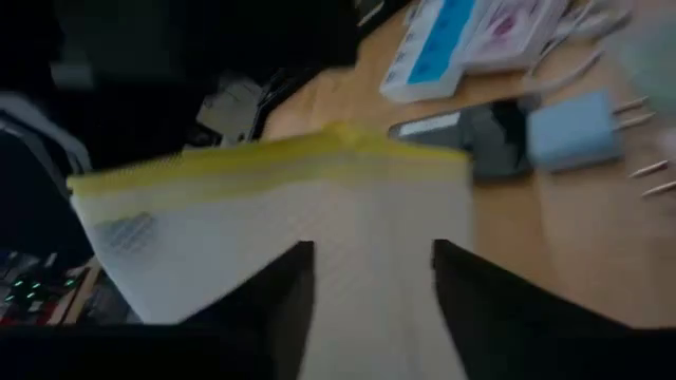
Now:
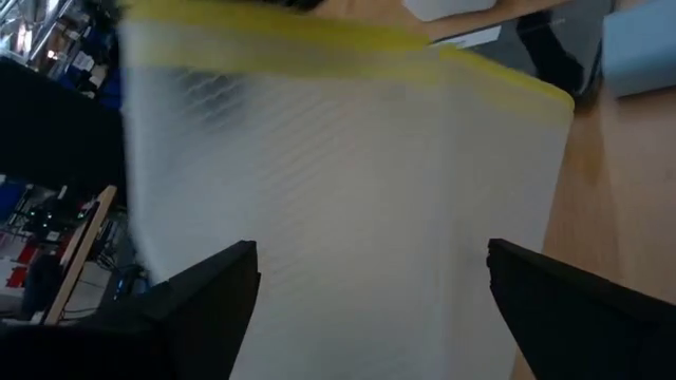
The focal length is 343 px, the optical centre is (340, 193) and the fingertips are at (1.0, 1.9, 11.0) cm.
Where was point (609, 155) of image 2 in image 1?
[548, 218]
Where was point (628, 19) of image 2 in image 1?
[549, 115]
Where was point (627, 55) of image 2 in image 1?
[550, 142]
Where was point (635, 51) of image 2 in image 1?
[553, 141]
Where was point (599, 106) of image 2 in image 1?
[536, 179]
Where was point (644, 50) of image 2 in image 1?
[559, 140]
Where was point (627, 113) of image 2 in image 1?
[561, 184]
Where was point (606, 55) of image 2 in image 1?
[535, 143]
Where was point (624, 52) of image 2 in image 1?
[547, 140]
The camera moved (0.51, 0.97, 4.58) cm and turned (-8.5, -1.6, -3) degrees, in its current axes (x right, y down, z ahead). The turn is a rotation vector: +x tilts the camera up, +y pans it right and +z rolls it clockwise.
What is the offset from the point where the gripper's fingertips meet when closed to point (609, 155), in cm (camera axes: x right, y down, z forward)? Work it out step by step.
Match in image 1: (548, 218)
Lens distortion: small
Without the rotation = (548, 218) rotated by (8.5, 1.6, 3) degrees = (561, 178)
Parallax in x = 561 - 609 = -48 px
Pixels from centre = 561 - 340 = 221 px
Depth = (focal length × move right - pixels from centre × move ahead) / parallax = (343 × 0.51 - 221 × 4.58) / (-48) = (174.93 - 1012.18) / (-48) = -837.25 / (-48) = 17.4 cm
Right of the camera ≈ 13.9 cm
Down from the camera ≈ -1.9 cm
From the fingertips = (right, down, depth) - fingertips = (13.9, -1.9, 17.4) - (1.0, 1.9, 11.0) = (12.9, -3.8, 6.4) cm
Between the fingers? no
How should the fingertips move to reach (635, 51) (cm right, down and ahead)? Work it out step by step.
Match in image 1: (553, 141)
Lens distortion: small
Without the rotation = (553, 141) rotated by (8.5, 1.6, 3) degrees = (578, 98)
Parallax in x = 578 - 635 = -57 px
Pixels from centre = 578 - 340 = 238 px
Depth = (focal length × move right - pixels from centre × move ahead) / parallax = (343 × 0.51 - 238 × 4.58) / (-57) = (174.93 - 1090.04) / (-57) = -915.11 / (-57) = 16.1 cm
Right of the camera ≈ 14.0 cm
Down from the camera ≈ -6.8 cm
From the fingertips = (right, down, depth) - fingertips = (14.0, -6.8, 16.1) - (1.0, 1.9, 11.0) = (13.0, -8.7, 5.1) cm
Between the fingers? no
